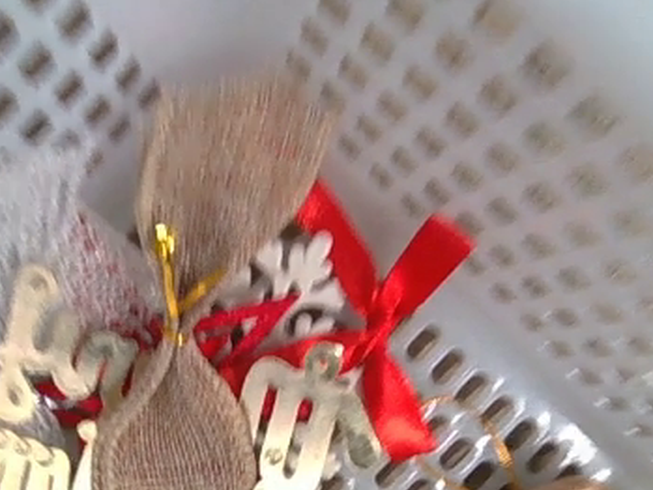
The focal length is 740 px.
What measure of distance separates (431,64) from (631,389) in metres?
0.097

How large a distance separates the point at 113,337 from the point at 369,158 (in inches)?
2.87

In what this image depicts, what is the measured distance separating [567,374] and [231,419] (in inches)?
3.45

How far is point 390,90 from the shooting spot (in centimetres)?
14.4

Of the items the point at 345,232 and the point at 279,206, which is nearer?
the point at 279,206

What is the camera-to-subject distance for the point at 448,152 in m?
0.149

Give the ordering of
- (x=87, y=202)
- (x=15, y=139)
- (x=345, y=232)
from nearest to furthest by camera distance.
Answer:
(x=15, y=139) < (x=87, y=202) < (x=345, y=232)

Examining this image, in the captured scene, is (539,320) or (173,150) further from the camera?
(539,320)

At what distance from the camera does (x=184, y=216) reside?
0.156 metres

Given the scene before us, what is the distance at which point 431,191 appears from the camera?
0.548 feet

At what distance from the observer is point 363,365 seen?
0.636 ft

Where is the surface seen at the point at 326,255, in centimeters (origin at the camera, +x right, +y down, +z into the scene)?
(0.0, 0.3, 19.3)

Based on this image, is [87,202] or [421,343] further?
[421,343]

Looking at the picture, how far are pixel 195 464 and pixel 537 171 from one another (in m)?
0.106

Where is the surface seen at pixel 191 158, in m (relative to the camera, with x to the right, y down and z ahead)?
(-0.028, -0.018, 0.154)

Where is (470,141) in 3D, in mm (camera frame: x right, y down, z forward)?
(26, -19, 140)

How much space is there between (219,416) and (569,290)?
0.277 feet

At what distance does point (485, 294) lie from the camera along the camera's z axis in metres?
0.189

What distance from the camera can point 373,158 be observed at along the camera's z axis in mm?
172

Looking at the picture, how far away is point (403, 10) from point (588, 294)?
2.85 inches

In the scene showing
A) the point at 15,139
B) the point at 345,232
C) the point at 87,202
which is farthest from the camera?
the point at 345,232

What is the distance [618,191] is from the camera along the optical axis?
12.3cm

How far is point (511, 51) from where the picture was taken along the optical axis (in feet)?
0.371
